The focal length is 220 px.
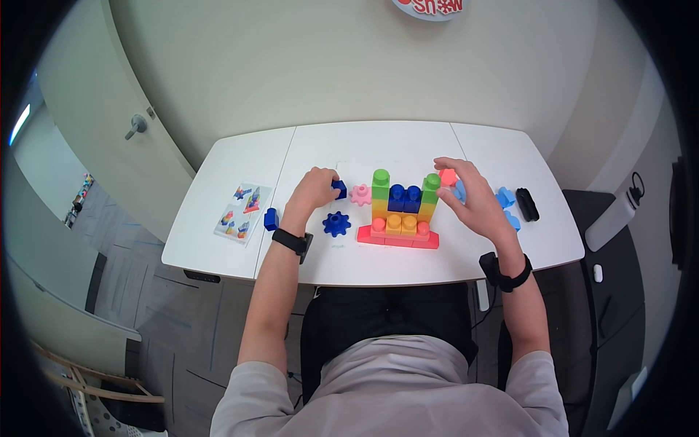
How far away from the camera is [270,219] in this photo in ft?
1.839

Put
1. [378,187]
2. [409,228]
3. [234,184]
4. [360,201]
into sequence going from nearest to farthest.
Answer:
[378,187] < [409,228] < [360,201] < [234,184]

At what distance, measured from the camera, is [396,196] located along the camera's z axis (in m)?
0.422

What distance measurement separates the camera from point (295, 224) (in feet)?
1.368

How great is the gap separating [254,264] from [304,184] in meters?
0.250

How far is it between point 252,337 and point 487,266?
1.414 ft

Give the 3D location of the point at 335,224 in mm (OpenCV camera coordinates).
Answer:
(-26, 27, 541)

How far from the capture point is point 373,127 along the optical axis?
77.0cm

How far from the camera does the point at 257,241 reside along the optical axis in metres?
0.559

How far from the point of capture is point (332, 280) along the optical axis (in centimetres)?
50.5

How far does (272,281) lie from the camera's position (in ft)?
1.233

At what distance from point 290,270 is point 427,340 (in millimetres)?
333

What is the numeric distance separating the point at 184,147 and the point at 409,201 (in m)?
1.149

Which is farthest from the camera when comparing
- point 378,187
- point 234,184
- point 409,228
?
point 234,184

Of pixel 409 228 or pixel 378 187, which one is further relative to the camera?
pixel 409 228

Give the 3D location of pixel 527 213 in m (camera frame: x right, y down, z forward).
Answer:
(0.536, 0.000, 0.498)

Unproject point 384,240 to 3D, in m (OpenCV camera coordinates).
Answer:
(0.087, 0.061, 0.499)

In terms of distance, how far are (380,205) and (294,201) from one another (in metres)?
0.169

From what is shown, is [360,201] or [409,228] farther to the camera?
[360,201]

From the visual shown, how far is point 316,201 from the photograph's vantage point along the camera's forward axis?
446 mm

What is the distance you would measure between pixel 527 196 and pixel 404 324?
529mm

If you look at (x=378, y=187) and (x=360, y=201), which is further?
(x=360, y=201)

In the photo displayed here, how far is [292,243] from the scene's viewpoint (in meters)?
0.407
